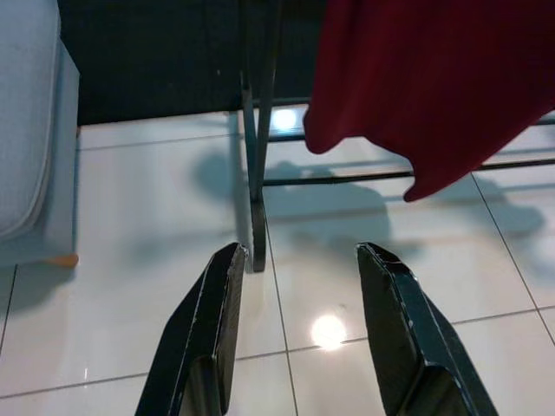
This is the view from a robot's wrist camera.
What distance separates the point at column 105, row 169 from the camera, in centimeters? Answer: About 83.1 cm.
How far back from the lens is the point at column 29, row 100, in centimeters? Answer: About 51.9 cm from the camera.
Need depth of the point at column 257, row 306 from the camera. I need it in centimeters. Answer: Its depth is about 72.2 cm.
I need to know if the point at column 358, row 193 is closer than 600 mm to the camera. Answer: No.
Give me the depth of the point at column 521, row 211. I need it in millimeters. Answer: 871 mm or so.
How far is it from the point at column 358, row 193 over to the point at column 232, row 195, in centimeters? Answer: That's roughly 30.6 cm.
